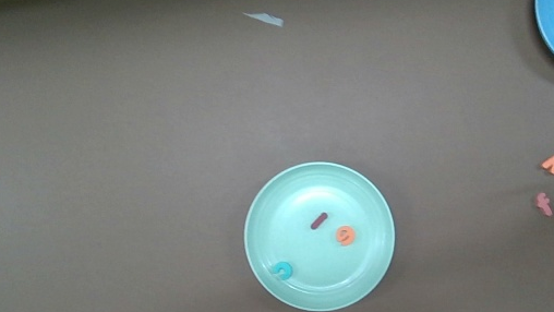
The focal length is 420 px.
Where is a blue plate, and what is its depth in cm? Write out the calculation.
Position in the image: (318, 224)
Edge pixels: (244, 236), (394, 236)
Apparent size = 394 - 244 = 150 px
Physical size ≈ 19.8 cm
Distance from the camera = focal length * physical size / apparent size = 420 * 19.8 / 150 = 55.4 cm
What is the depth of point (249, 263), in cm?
58.3
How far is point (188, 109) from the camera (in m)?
0.57
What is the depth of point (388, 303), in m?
0.59
